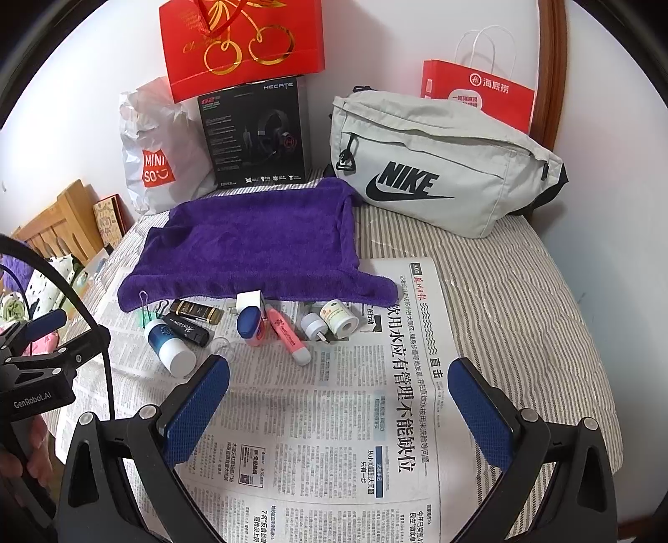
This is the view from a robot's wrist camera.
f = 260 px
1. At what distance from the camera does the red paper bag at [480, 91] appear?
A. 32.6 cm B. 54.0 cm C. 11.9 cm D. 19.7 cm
A
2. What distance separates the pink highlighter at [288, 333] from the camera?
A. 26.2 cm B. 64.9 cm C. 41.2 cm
A
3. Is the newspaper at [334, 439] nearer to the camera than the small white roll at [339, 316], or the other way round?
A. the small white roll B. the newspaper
B
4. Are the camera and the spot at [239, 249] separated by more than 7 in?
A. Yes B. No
A
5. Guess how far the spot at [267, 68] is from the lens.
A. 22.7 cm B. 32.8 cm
B
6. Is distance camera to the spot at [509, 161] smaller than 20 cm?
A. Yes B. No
B
